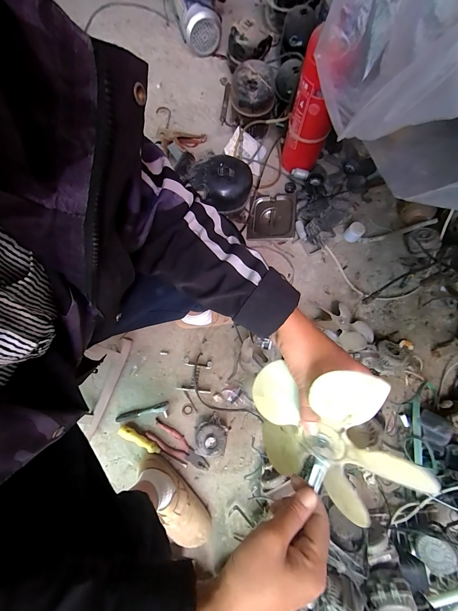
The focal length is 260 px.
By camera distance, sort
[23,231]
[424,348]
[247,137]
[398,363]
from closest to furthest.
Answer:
[23,231], [398,363], [424,348], [247,137]

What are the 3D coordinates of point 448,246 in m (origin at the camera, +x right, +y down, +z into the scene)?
(0.661, -0.178, 0.781)

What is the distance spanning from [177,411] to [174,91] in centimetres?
112.3

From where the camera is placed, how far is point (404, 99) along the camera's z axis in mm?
349

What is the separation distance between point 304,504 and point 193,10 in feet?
4.509

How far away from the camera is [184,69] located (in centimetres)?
100.8

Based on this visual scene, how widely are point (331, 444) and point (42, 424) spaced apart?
0.271 m

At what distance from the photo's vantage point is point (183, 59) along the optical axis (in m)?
1.013

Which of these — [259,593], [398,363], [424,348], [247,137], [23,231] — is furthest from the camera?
[247,137]

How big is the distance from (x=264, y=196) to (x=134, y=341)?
0.641 meters

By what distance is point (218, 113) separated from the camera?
969 mm

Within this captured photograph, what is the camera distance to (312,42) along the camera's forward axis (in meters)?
0.590

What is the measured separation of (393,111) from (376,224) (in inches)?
22.95

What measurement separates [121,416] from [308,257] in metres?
0.744

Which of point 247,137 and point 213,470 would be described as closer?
point 213,470

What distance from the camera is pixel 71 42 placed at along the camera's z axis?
0.119m

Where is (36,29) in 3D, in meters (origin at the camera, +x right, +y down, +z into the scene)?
(-0.082, -0.117, 0.111)

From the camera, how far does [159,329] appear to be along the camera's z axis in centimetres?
78.8

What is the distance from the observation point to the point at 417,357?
758 millimetres

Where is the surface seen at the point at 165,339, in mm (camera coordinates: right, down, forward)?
(-190, 103, 781)

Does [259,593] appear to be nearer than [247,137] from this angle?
Yes

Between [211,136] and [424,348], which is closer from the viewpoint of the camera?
[424,348]

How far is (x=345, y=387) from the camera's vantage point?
0.821 feet
